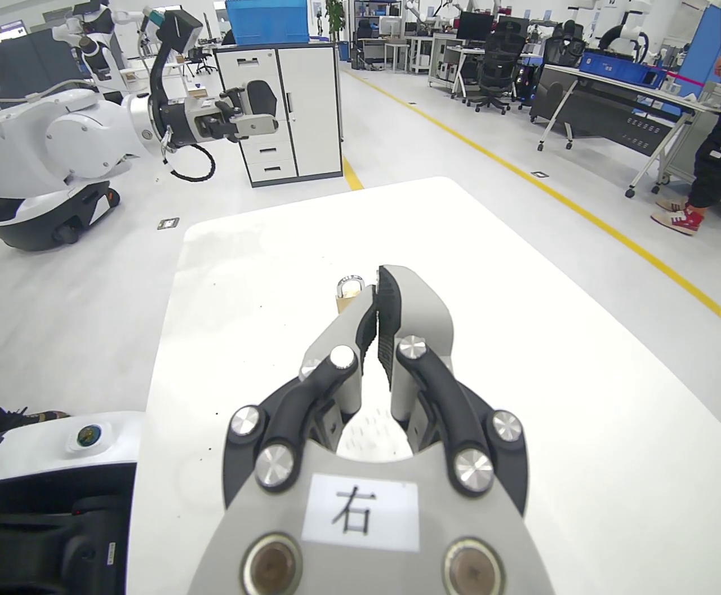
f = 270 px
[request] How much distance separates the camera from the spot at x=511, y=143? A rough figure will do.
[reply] 2.86 m
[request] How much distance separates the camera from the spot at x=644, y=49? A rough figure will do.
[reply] 2.24 m
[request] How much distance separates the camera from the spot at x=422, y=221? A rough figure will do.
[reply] 0.53 m
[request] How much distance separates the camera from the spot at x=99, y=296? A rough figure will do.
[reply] 1.39 m
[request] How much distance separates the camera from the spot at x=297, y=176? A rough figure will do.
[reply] 2.15 m
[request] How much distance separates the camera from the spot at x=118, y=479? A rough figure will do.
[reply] 0.51 m
